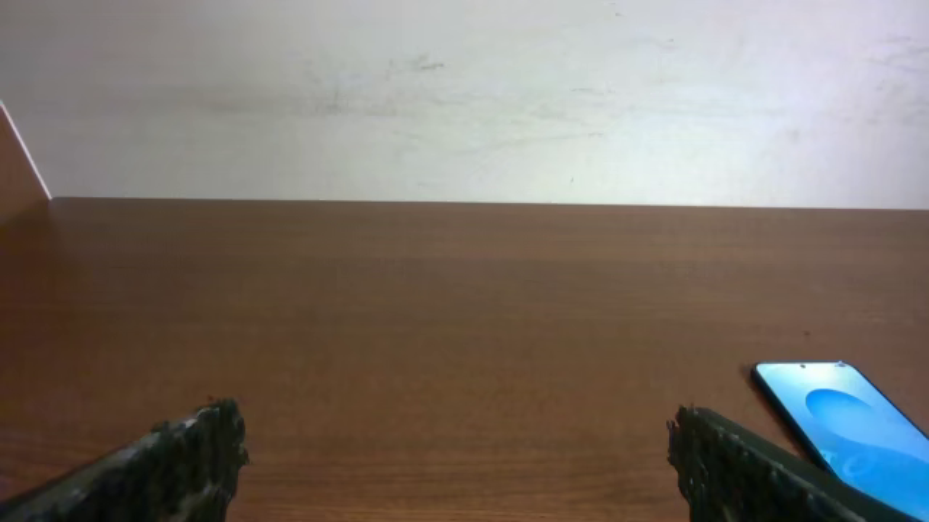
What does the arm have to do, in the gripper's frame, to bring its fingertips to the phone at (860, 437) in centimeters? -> 24.8 cm right, 15.6 cm down, 14.5 cm forward.
